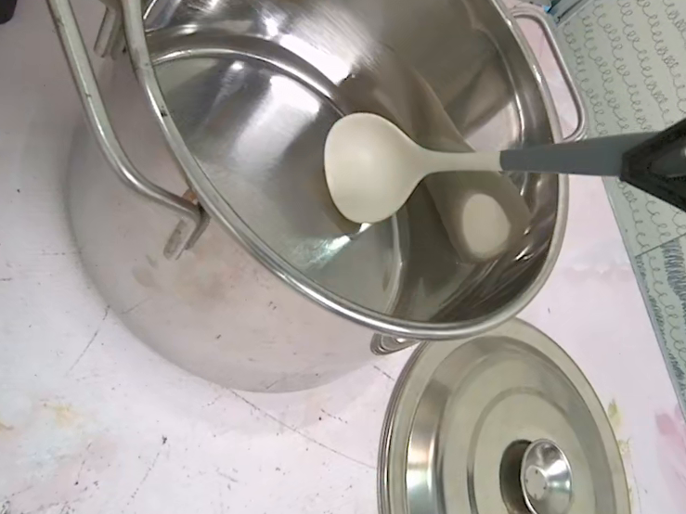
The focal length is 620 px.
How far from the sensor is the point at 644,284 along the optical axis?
2.473 feet

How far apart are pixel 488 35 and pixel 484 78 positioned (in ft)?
0.094

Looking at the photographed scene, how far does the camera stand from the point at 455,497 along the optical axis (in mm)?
446

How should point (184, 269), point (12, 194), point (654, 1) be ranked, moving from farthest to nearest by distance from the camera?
point (654, 1), point (12, 194), point (184, 269)

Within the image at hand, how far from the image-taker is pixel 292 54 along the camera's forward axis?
491 millimetres

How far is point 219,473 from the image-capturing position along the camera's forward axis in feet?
1.267

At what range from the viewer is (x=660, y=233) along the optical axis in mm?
730

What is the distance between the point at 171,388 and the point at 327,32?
0.260 metres

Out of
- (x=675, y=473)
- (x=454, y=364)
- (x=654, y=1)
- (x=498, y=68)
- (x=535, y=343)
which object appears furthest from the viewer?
(x=654, y=1)

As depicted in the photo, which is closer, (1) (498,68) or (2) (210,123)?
(1) (498,68)

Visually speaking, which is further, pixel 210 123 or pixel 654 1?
pixel 654 1

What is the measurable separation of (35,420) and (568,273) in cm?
47.3

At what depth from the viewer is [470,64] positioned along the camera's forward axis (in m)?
0.433

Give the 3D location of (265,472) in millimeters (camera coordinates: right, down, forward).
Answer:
(-44, 123, 400)

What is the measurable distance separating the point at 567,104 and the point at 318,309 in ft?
1.872

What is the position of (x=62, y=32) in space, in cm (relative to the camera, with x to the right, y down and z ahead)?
(-9.5, -7.4, 22.9)

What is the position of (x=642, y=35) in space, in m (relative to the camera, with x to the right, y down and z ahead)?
(0.380, -0.263, 0.732)

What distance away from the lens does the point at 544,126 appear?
1.296ft

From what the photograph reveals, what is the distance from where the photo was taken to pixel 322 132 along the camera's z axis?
50.4 cm

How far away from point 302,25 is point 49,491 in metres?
0.320

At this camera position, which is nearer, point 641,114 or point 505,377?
point 505,377

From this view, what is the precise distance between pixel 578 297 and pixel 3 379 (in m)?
0.488

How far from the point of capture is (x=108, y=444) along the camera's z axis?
363 millimetres
